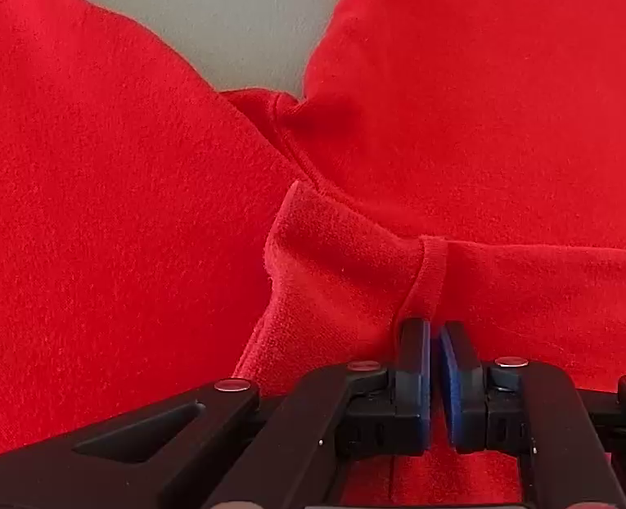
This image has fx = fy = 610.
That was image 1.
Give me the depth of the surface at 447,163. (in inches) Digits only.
7.6
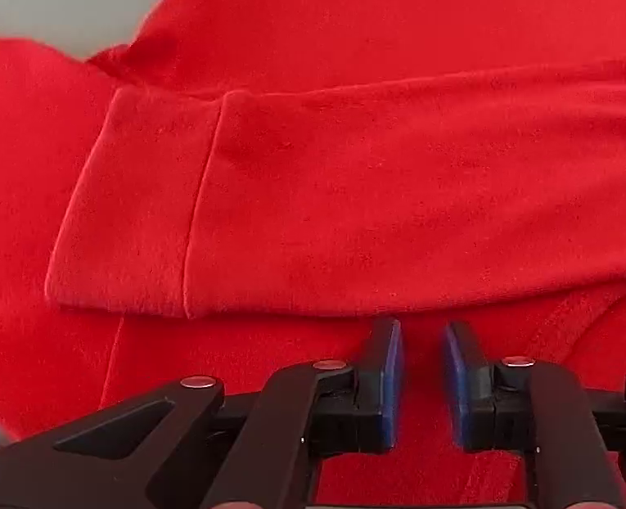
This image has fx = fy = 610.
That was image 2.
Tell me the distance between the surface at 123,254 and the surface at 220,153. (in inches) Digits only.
1.9
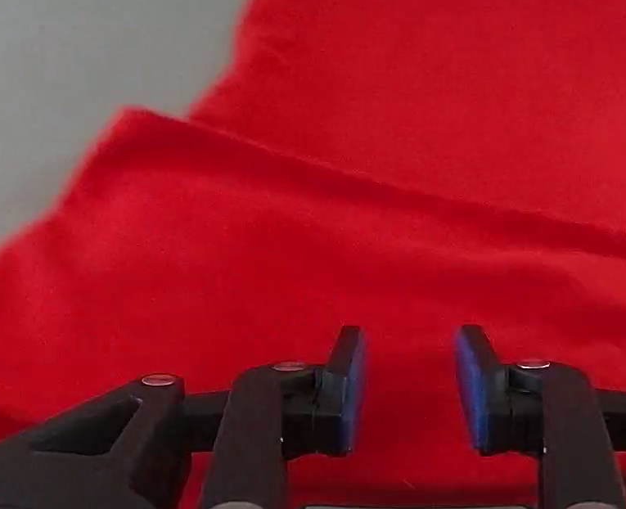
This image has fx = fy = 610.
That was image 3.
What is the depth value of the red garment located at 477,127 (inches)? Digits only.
11.2
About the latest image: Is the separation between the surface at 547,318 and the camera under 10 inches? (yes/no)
Yes
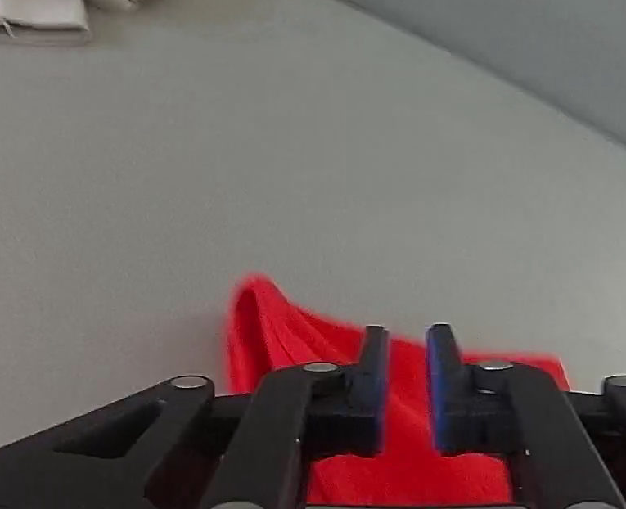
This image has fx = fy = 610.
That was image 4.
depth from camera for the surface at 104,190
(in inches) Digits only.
11.6
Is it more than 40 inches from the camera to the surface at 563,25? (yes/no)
No
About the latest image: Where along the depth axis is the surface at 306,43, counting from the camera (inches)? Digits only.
17.2
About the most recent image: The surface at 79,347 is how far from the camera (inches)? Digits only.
9.6
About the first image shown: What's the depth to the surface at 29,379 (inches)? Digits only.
5.2
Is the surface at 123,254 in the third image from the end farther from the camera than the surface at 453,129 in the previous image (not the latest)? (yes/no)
No
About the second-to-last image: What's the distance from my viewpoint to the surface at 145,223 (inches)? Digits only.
7.7
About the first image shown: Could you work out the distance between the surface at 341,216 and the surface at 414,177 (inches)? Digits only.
1.8
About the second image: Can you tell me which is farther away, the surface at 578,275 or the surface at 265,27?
surface at 265,27
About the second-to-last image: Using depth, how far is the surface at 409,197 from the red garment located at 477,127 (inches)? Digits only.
3.6
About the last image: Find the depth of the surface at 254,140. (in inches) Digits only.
14.1
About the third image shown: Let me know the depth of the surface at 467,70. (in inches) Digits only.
12.8
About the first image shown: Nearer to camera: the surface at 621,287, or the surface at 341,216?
surface at 341,216
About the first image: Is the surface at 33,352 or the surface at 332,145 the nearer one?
surface at 33,352
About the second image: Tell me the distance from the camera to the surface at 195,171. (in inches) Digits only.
7.5
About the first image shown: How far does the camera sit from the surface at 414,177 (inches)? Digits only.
7.3
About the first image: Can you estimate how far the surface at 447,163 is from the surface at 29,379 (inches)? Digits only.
5.6
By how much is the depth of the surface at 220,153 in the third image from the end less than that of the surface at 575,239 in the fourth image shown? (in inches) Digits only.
9.6
